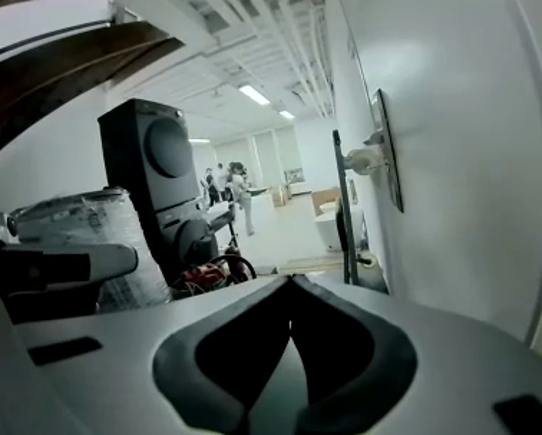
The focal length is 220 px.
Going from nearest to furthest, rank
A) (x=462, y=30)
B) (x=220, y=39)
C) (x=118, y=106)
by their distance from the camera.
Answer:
1. (x=462, y=30)
2. (x=118, y=106)
3. (x=220, y=39)

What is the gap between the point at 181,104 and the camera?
3501 mm

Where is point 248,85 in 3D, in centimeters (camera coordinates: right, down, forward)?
(-36.2, -189.5, 277.8)

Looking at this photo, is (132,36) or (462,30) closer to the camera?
(462,30)

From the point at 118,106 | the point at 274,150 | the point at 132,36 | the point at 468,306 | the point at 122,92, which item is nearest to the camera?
the point at 468,306

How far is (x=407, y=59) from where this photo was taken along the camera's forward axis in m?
0.245

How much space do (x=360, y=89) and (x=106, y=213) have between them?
52.54 inches

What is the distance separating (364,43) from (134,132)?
149.0 cm

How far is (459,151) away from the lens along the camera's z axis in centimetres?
20.1

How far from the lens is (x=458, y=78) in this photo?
152 mm

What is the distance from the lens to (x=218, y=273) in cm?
145.9

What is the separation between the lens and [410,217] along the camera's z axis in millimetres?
465

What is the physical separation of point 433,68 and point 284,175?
679.8 cm

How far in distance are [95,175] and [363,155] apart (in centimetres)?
278.4

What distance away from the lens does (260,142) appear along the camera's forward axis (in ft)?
22.282

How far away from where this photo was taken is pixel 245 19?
4.279ft

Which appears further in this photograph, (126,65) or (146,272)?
(126,65)

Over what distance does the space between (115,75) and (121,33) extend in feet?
4.345

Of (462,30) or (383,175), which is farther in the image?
(383,175)

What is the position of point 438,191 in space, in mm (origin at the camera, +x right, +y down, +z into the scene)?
(267, -31, 291)

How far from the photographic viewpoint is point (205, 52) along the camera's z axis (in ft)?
5.873

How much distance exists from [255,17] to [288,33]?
402 millimetres

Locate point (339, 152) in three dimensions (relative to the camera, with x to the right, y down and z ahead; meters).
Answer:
(0.287, -0.266, 0.855)
